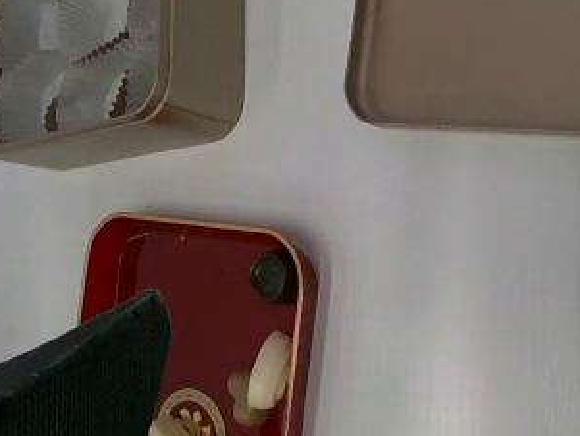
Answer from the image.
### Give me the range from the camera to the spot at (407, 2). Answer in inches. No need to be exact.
Around 15 inches.

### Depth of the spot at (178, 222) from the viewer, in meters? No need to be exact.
Somewhere near 0.43 meters.

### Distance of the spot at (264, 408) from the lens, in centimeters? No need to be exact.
It's 37 centimeters away.

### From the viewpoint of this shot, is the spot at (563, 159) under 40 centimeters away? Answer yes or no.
Yes.

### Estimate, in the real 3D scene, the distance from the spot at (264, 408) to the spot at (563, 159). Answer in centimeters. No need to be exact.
roughly 19 centimeters

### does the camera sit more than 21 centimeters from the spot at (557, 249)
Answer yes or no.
Yes.

